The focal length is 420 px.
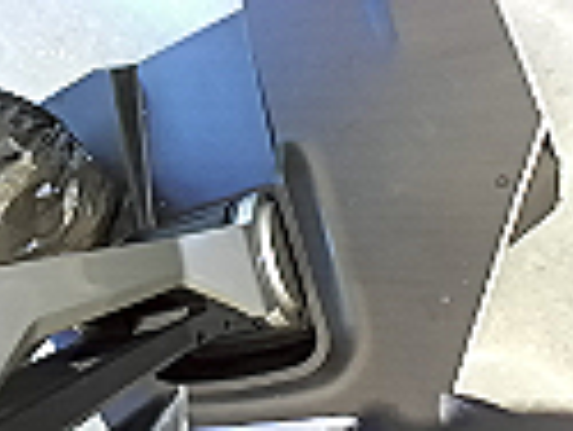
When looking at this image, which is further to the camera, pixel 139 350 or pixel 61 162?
pixel 61 162

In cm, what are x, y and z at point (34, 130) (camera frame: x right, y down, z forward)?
(-22.0, -7.4, 34.7)

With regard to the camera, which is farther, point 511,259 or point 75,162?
point 511,259

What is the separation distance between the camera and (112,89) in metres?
0.506

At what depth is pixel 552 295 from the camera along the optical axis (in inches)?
24.93

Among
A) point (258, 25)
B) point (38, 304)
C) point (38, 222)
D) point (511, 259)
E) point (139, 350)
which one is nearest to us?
point (38, 304)

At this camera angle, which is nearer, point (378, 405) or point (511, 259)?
point (378, 405)

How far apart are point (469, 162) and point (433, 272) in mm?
99

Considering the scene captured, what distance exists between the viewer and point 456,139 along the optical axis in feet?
1.215

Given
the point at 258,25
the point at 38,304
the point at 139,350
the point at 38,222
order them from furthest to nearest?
the point at 258,25 > the point at 38,222 > the point at 139,350 > the point at 38,304

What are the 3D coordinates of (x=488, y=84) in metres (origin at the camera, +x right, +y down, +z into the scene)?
(0.170, -0.111, 0.364)

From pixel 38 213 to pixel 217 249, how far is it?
0.169 meters

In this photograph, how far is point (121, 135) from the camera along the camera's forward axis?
50.0 cm

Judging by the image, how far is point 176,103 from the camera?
0.490 m

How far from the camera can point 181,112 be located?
488 millimetres

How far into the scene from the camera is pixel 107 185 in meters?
0.415

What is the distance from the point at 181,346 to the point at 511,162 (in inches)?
11.73

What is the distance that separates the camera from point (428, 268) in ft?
1.217

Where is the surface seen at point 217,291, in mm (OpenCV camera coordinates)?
(-48, 53, 284)

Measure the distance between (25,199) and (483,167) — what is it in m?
0.383

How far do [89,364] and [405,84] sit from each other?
337 millimetres

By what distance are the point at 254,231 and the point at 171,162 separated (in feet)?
0.689

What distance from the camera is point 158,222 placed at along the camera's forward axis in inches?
19.13
